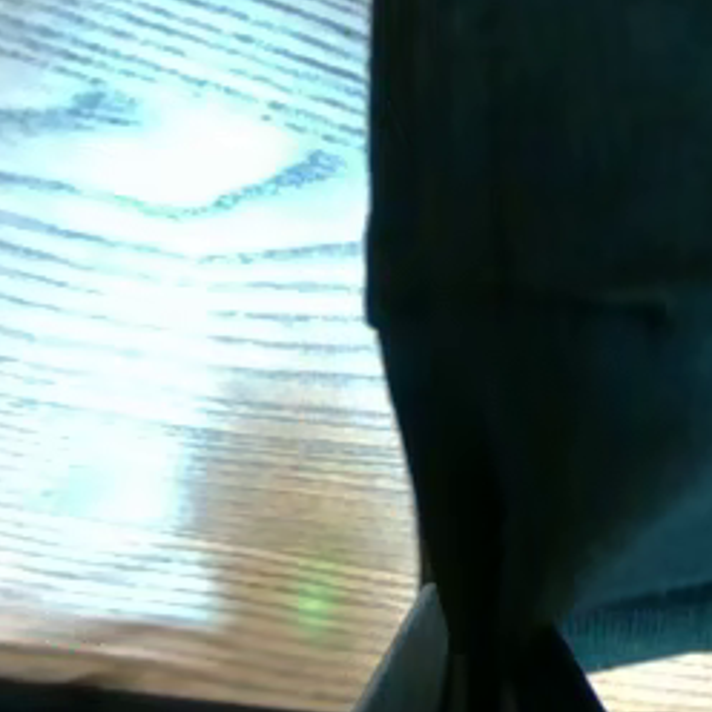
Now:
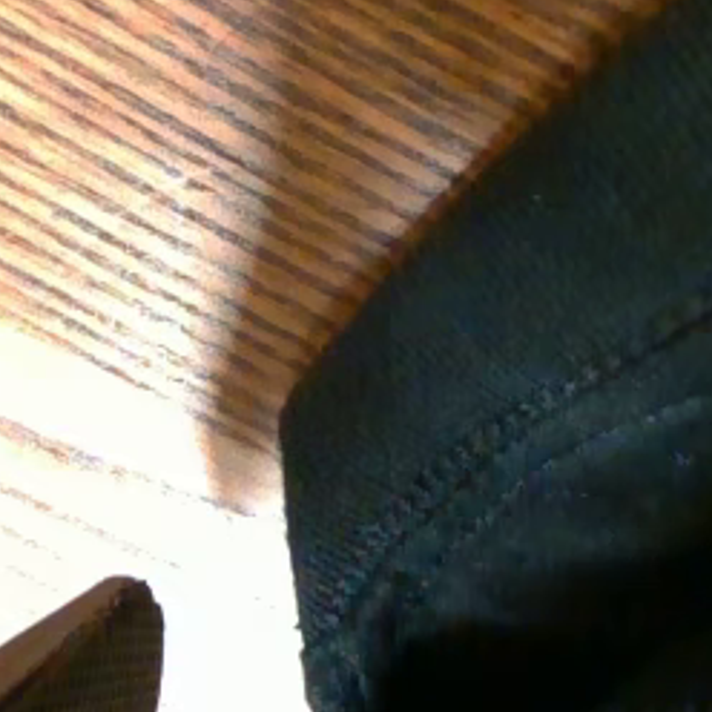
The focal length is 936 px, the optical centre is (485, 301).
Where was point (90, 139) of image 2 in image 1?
out of view
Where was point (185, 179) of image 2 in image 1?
out of view
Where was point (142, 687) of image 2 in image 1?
on the gripper
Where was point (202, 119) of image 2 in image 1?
out of view
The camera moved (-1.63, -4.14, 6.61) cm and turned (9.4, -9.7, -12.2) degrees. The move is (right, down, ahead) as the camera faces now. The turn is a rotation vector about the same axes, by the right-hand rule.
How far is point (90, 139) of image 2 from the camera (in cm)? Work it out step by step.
In image 1: out of view, so can't triangulate
Depth by eye ~ 8.4 cm
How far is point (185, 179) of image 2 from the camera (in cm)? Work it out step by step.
In image 1: out of view, so can't triangulate
Depth by eye ~ 8.5 cm
